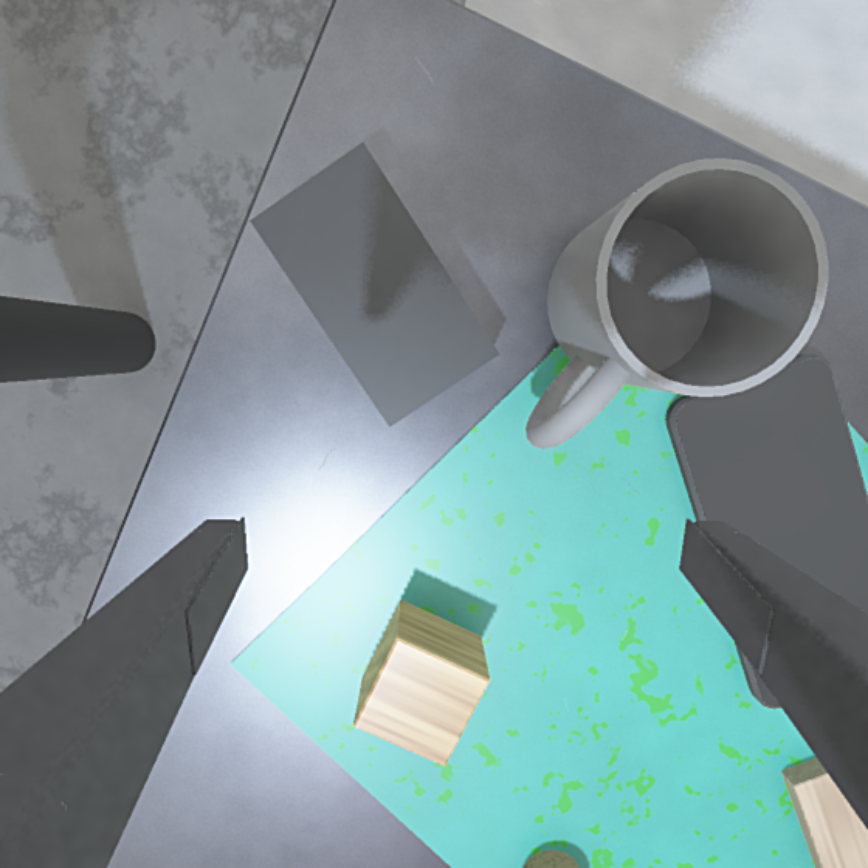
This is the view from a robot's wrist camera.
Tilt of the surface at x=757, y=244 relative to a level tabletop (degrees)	90
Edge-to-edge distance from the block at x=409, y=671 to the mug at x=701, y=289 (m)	0.09
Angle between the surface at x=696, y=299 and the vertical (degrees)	90
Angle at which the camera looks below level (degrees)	83
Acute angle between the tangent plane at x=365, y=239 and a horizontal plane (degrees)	0
